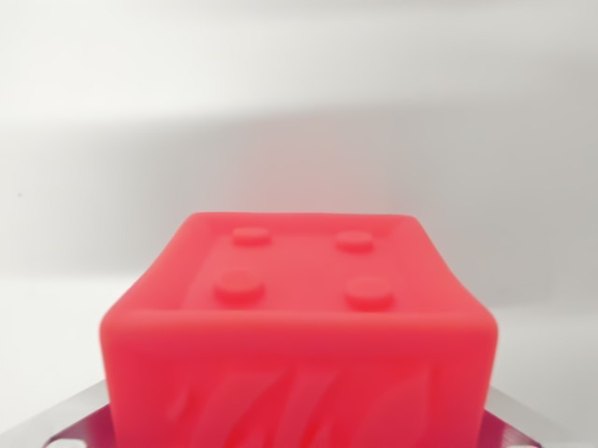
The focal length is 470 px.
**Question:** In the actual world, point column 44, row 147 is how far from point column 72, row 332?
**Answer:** approx. 0.060 metres

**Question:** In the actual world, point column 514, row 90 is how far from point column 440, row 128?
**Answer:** approx. 0.022 metres

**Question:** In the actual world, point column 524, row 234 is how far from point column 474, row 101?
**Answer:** approx. 0.044 metres

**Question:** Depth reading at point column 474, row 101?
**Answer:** approx. 0.133 metres

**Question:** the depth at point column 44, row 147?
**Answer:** approx. 0.138 metres

